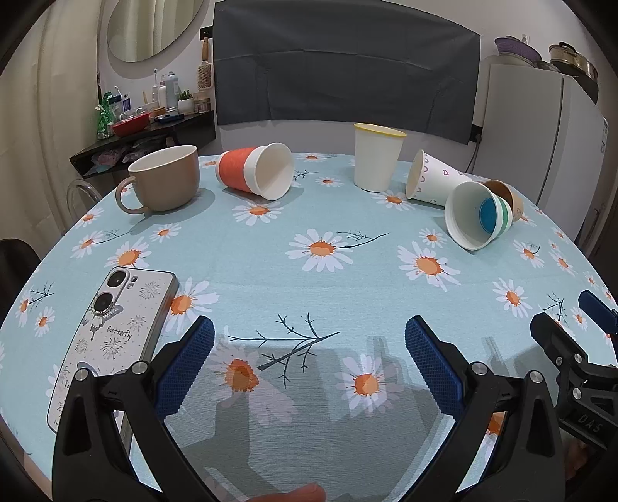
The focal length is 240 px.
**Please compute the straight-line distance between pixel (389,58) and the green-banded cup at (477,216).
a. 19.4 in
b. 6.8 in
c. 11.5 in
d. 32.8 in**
d. 32.8 in

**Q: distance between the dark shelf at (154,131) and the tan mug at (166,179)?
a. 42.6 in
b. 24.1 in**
b. 24.1 in

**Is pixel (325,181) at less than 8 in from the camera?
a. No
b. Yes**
a. No

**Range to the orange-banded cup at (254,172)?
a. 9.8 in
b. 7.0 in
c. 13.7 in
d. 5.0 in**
a. 9.8 in

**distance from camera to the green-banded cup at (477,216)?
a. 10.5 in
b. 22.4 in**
a. 10.5 in

